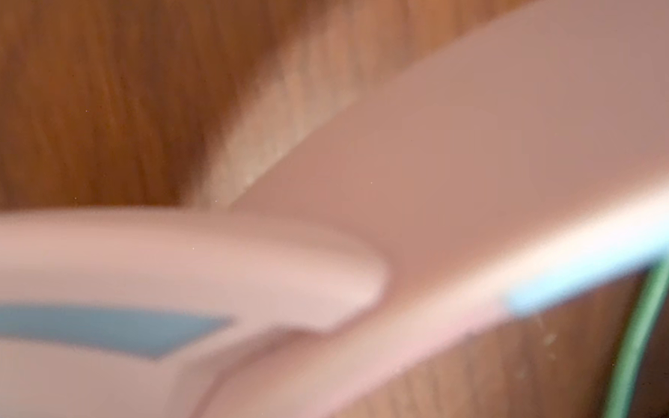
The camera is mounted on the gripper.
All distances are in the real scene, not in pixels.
A straight line from the spot at pixel (299, 85) to the spot at pixel (156, 107) would be 2.0 centimeters long.
From the viewpoint of this photo, the spot at pixel (55, 99) is 5.6 centimeters away.
The spot at pixel (49, 153) sits 5.9 centimeters from the camera.
The camera's distance to the spot at pixel (167, 170) comes out to 6.7 centimeters.
Seen from the camera, the spot at pixel (31, 92) lies at a depth of 5.5 centimeters.
The spot at pixel (156, 107) sits 6.2 centimeters from the camera.
